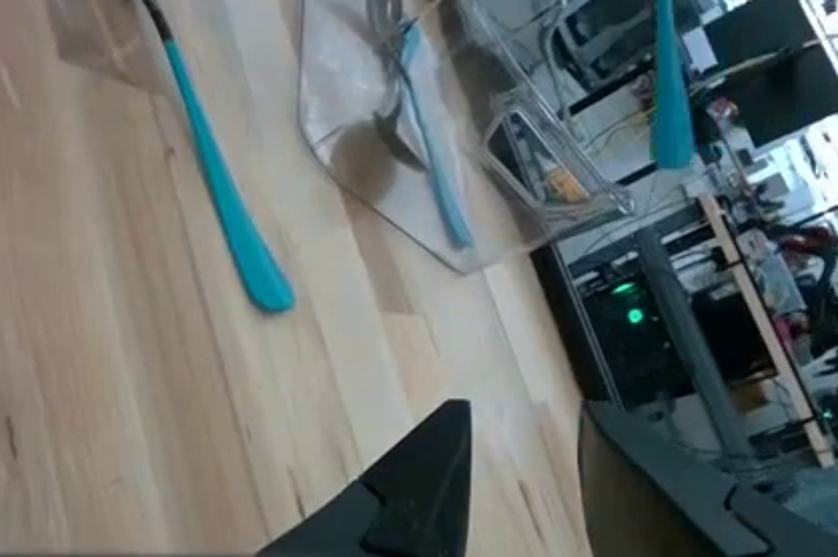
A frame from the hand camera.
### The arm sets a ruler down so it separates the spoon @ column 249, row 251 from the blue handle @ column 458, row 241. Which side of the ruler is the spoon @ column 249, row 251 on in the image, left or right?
Left.

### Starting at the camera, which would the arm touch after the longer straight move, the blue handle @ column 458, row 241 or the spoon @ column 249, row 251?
The blue handle.

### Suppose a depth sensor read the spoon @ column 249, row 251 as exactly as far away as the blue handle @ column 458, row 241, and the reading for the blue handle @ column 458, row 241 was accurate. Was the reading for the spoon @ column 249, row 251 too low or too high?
Too high.

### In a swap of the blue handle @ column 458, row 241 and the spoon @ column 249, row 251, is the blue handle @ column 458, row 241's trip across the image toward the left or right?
Left.

